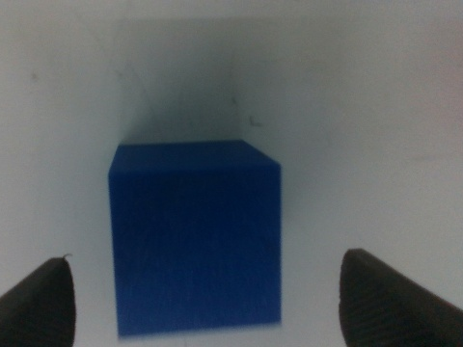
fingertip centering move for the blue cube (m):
0.004 to the left and 0.012 up
